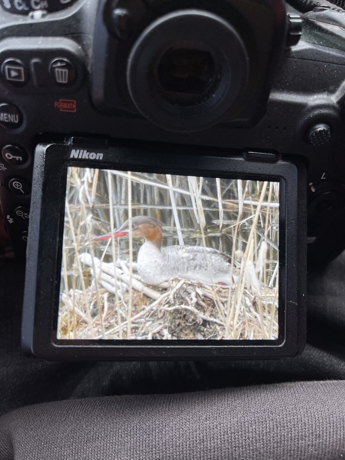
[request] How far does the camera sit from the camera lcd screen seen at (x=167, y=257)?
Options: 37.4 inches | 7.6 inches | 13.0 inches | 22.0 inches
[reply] 7.6 inches
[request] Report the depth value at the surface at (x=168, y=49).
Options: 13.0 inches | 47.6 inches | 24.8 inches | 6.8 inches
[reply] 6.8 inches
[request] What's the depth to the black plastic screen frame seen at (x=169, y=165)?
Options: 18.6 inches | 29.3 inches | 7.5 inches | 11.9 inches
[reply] 7.5 inches
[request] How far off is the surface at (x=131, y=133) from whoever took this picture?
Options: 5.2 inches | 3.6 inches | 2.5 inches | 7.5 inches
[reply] 7.5 inches
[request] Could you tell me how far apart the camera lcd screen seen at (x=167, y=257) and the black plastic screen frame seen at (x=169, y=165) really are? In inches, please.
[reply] 1.1 inches
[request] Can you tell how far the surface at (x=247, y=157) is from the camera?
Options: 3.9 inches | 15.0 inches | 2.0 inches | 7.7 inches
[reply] 7.7 inches
